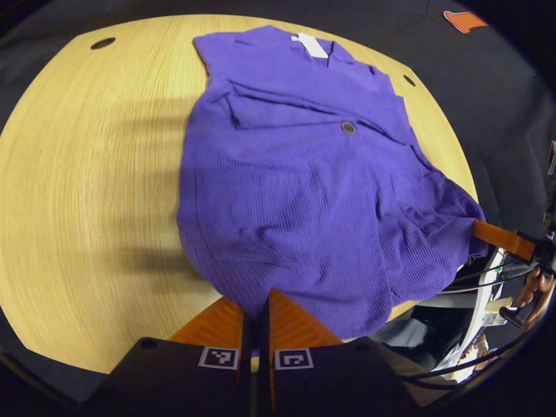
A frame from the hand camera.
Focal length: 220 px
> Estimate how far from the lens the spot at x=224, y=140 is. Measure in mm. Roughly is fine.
216 millimetres
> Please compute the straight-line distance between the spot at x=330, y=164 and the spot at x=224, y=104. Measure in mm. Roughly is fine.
158 millimetres
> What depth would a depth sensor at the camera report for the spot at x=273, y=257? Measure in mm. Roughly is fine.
185 millimetres
